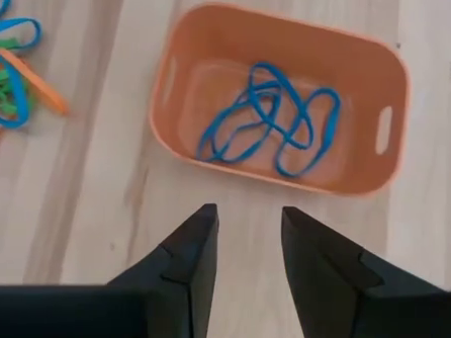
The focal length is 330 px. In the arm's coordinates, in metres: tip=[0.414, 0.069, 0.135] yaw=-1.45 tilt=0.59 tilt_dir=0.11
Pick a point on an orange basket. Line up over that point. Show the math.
Orange basket: pixel (226, 37)
Going straight down, the gripper lands at: (233, 229)
Gap right in the image: about -0.007 m
Gap up in the image: about 0.133 m
Image right, in the arm's axes = (cos(yaw), sin(yaw)) = (cos(-1.45), sin(-1.45)) = (0.121, -0.993)
Image up, in the arm's axes = (-sin(yaw), cos(yaw)) = (0.993, 0.121)
Move = gap right * image right + gap up * image up = -0.007 * (0.121, -0.993) + 0.133 * (0.993, 0.121) = (0.131, 0.023) m
Target = tip + move = (0.414, 0.069) + (0.131, 0.023) = (0.545, 0.092) m
Distance to move = sqrt(0.131^2 + 0.023^2) = 0.133 m
Lined up to begin with (within 0.02 m)? 0.133 >= 0.02, so no
